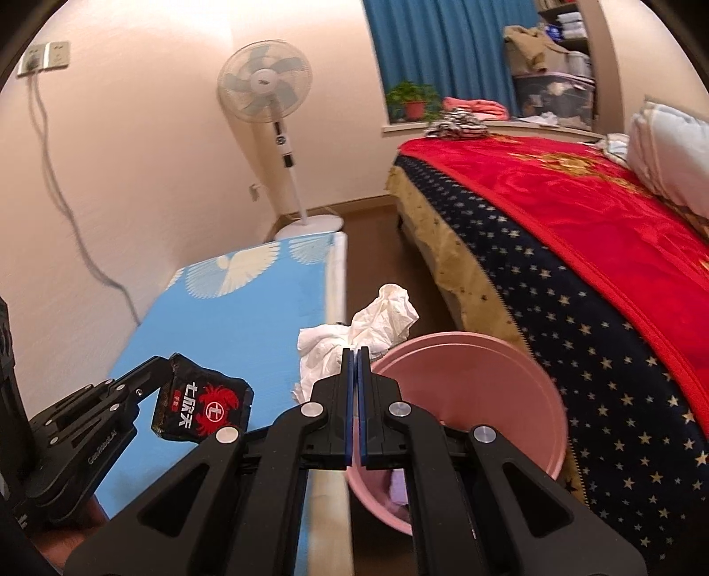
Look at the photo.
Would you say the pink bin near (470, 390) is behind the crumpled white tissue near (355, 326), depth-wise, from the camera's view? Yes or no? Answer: Yes.
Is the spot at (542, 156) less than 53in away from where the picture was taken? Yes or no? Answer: Yes.
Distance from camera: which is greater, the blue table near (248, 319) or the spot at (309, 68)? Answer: The spot at (309, 68) sits farther back.
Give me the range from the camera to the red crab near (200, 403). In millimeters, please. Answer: Somewhere near 174mm.
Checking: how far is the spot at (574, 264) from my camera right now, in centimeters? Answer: Depth: 20.4cm.
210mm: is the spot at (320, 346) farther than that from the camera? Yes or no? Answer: No.
